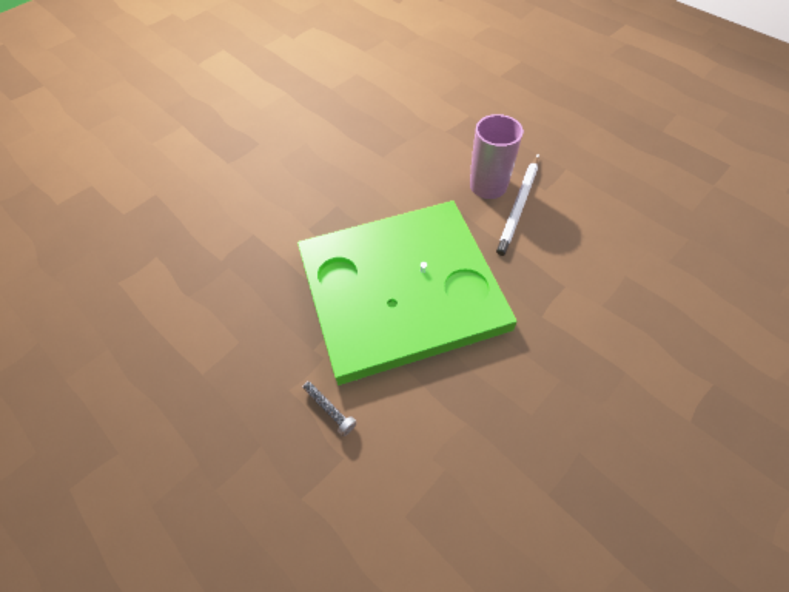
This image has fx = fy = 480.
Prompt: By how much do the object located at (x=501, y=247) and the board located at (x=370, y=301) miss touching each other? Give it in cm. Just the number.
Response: 2

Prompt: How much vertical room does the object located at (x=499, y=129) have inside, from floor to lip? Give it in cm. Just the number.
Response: 7

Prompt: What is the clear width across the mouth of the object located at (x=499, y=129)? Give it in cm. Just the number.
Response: 4

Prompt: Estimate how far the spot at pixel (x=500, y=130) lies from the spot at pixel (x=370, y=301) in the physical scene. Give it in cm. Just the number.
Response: 22

